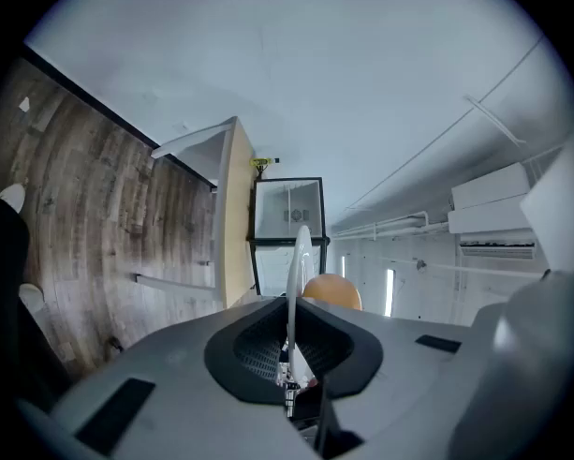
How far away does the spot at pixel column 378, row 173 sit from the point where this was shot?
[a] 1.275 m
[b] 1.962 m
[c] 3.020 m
a
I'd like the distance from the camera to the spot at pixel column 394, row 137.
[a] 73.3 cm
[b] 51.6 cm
a
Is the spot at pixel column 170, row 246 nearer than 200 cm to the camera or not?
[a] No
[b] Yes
b
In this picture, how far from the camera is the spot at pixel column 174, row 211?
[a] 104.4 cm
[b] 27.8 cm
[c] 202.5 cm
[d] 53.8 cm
a
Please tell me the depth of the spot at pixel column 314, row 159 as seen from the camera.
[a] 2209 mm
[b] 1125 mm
b
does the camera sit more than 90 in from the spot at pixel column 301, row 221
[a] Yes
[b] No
b
